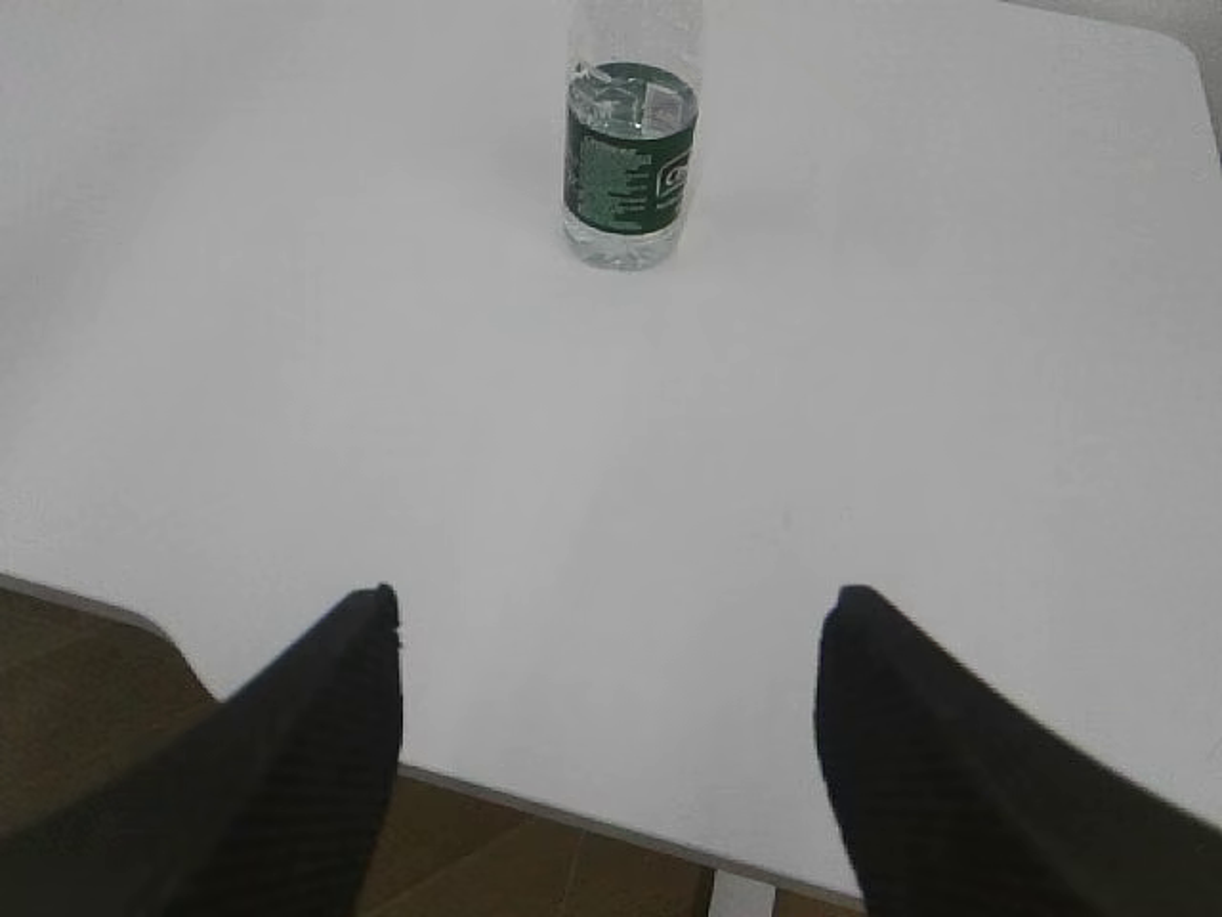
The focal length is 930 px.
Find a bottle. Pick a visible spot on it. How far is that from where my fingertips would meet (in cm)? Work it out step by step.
Where the fingertips would meet: pixel (606, 621), depth ≈ 12.1 cm
Bottle: pixel (634, 48), depth ≈ 40.1 cm
Ahead = object depth − fingertip depth = 40.1 − 12.1 = 28.0 cm
Right of the fingertips ≈ 0.9 cm
Down from the fingertips ≈ -18.6 cm
Total distance = √(ahead² + right² + down²) = √(28.0² + 0.9² + (-18.6)²) = 33.6 cm
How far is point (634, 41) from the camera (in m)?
0.399
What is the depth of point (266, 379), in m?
0.418
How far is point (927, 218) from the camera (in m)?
0.519
